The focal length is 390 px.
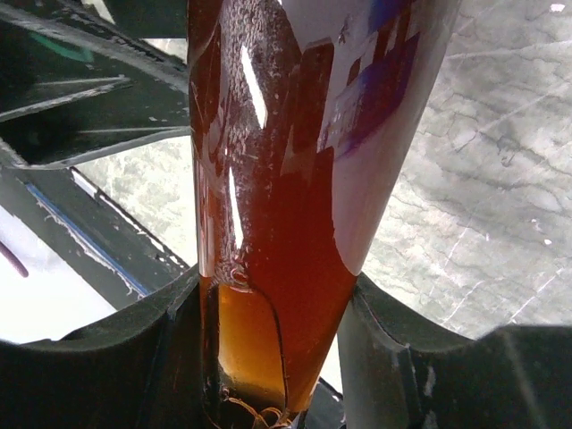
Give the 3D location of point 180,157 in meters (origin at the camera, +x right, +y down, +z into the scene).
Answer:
(-0.073, -0.040, 0.272)

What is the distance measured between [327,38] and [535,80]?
4.94 inches

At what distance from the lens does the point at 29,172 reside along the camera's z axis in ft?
1.26

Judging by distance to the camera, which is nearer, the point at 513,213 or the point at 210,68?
the point at 210,68

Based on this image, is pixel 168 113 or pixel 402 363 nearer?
pixel 402 363

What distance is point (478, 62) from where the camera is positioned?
160 millimetres

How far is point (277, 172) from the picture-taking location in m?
0.08

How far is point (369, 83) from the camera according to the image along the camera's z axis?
0.248 ft

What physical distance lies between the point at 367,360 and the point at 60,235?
40.1 centimetres

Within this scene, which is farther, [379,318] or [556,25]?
[556,25]

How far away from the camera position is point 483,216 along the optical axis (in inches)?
7.17

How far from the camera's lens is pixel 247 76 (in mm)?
75

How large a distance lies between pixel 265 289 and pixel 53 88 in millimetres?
98

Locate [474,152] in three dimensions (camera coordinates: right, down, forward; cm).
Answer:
(8.6, -2.8, 17.4)

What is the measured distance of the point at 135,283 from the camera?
356mm

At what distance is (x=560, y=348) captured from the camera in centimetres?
3.2
